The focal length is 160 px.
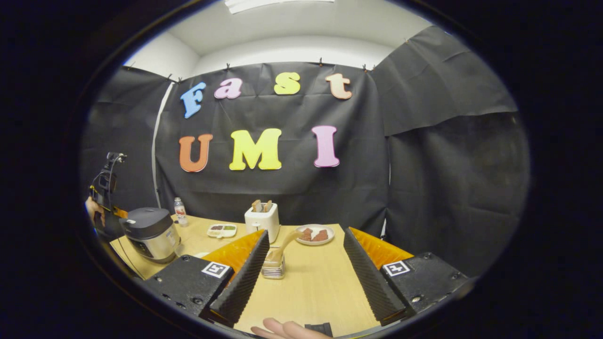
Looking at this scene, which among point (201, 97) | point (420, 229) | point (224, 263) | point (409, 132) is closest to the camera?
point (224, 263)

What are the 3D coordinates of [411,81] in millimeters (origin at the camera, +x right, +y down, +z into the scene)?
(661, -627, 566)

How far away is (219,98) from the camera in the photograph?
90.7 centimetres

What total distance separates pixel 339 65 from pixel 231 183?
139.2 centimetres

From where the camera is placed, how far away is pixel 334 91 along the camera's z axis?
96.1cm

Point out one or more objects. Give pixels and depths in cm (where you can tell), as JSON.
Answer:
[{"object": "spoon", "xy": [282, 247], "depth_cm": 39.0}, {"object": "wooden table", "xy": [315, 287]}]

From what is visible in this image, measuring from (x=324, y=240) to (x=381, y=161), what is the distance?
0.715 m

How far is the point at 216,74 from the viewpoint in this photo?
0.881 meters

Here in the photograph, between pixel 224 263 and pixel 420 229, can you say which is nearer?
pixel 224 263

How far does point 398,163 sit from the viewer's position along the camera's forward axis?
850 millimetres

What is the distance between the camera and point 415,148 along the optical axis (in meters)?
0.690

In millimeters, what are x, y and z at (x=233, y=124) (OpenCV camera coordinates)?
(-483, -383, 935)

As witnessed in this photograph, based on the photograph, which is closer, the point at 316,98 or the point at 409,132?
the point at 409,132

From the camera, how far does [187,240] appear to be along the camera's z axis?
19.32 inches

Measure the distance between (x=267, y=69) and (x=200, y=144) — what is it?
33.24 inches

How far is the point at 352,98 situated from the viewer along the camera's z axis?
0.959 m

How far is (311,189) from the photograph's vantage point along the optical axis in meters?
0.949

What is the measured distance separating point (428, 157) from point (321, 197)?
71.2cm
